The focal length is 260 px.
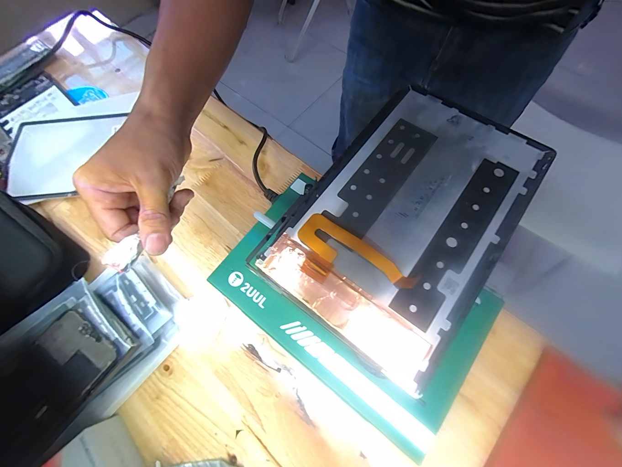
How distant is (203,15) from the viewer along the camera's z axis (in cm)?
26.9

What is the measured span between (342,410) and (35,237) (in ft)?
1.239

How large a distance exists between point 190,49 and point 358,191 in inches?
8.38

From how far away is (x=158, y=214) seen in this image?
20.8 cm

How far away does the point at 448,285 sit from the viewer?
191mm

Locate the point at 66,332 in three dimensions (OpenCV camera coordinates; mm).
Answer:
(-238, 96, 255)

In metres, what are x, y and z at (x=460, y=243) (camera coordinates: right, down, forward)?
(0.115, 0.008, 0.201)

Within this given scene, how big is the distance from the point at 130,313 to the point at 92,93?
420 mm

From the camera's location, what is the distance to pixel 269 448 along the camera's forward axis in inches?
10.69

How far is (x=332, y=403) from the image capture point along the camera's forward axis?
0.278m

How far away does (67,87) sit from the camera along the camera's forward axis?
1.525ft

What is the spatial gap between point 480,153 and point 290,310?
21.6 cm

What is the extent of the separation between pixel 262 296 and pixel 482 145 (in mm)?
237

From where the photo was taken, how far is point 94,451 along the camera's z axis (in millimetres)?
241

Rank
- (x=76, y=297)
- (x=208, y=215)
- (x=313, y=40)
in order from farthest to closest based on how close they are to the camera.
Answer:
1. (x=313, y=40)
2. (x=208, y=215)
3. (x=76, y=297)

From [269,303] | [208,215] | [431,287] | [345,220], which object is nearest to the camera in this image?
[431,287]

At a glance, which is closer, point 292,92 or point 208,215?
point 208,215

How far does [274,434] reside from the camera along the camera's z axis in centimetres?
27.6

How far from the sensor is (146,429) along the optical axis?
0.924 ft

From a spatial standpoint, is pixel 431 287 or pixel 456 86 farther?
pixel 456 86

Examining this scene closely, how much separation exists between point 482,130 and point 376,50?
31.8 centimetres

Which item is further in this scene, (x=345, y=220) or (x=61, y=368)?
(x=61, y=368)

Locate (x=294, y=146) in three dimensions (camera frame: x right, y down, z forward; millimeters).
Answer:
(-83, -442, 1334)
